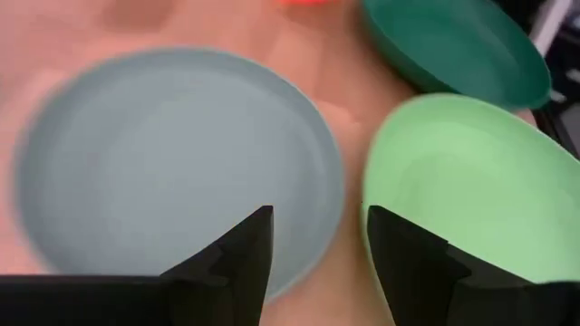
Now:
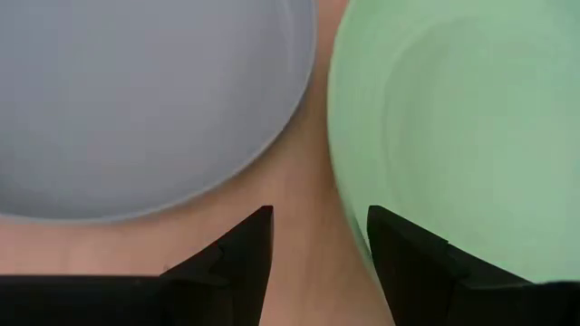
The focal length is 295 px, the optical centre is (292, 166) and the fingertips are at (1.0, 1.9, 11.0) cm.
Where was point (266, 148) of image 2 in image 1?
[314, 268]
